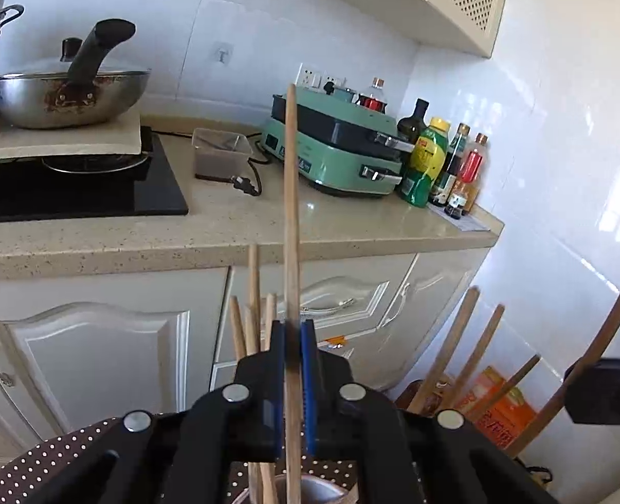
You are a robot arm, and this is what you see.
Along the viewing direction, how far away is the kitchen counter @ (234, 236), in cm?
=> 39.5 cm
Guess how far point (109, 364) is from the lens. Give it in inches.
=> 15.3 in
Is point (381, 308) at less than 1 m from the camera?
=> Yes
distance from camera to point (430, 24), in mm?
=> 714 mm
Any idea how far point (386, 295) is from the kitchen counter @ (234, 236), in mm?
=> 387 mm
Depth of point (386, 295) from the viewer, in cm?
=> 66.0 cm
